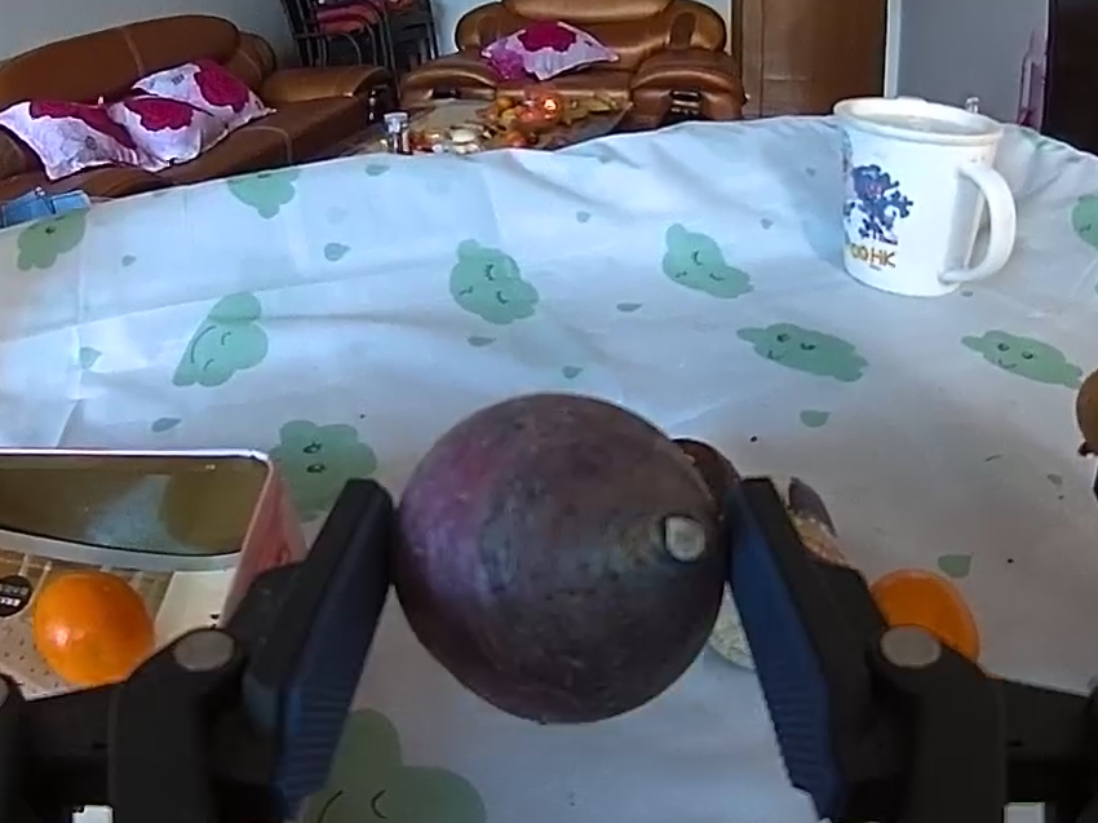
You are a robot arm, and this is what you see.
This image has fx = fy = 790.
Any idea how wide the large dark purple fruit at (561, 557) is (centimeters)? Roughly 4.5 cm
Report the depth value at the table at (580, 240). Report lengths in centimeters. Roughly 45.0 cm
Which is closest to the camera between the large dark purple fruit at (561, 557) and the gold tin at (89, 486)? The large dark purple fruit
